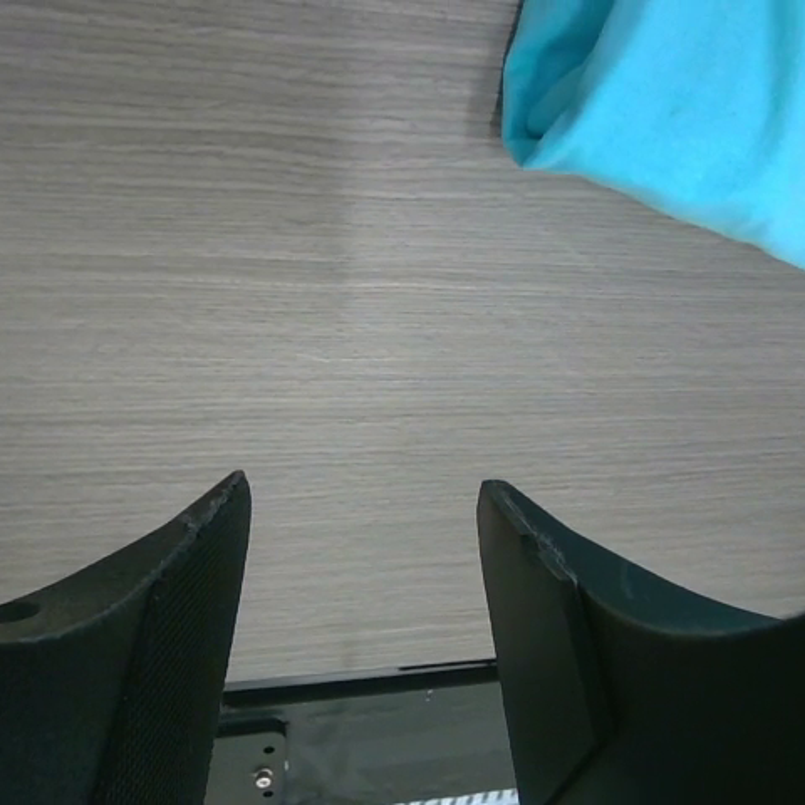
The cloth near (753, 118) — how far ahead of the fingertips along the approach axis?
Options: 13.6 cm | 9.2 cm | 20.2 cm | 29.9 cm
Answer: 13.6 cm
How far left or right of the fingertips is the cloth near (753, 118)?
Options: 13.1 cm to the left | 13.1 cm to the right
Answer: 13.1 cm to the right
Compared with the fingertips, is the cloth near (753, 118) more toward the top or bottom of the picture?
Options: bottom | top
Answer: top
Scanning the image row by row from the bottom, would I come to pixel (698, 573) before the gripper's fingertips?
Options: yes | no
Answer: yes
